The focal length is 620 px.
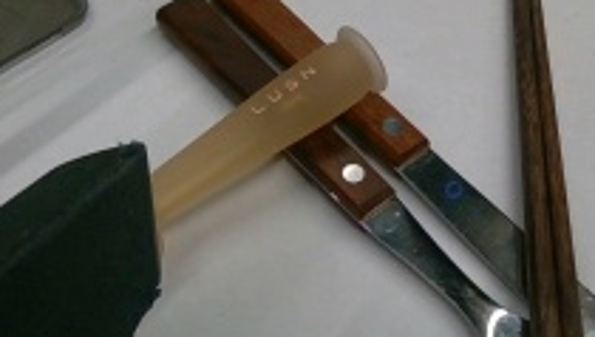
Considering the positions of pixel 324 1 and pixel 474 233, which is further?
pixel 324 1

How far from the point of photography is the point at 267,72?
0.598ft

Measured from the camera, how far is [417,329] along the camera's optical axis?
0.15m

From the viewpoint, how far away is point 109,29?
0.681ft

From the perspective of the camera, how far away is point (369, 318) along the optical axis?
14.8 cm

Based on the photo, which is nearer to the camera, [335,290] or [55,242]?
[55,242]

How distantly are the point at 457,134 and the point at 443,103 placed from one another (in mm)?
13

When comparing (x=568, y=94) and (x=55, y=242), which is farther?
(x=568, y=94)

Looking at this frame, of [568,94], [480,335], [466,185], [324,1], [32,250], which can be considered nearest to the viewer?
[32,250]

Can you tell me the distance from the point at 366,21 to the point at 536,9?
0.06 metres

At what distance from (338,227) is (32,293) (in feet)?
0.34

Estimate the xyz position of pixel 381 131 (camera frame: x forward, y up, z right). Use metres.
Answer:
(0.169, 0.010, 0.024)

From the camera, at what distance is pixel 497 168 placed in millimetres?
173

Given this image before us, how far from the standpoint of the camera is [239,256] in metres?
0.16

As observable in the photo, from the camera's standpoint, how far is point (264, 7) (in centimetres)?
19.4

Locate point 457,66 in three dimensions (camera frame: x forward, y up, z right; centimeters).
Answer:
(19.7, 3.4, 5.3)

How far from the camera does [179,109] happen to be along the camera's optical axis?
0.19m

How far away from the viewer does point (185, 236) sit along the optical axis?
162 millimetres

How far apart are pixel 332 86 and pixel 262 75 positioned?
0.097 feet

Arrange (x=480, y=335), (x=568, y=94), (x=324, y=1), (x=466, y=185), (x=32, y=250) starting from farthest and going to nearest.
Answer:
(x=324, y=1)
(x=568, y=94)
(x=466, y=185)
(x=480, y=335)
(x=32, y=250)

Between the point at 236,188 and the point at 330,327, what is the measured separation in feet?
0.15

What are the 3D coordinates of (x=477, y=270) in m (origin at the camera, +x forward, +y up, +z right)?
(0.154, -0.026, 0.046)

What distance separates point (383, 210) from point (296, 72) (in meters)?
0.04
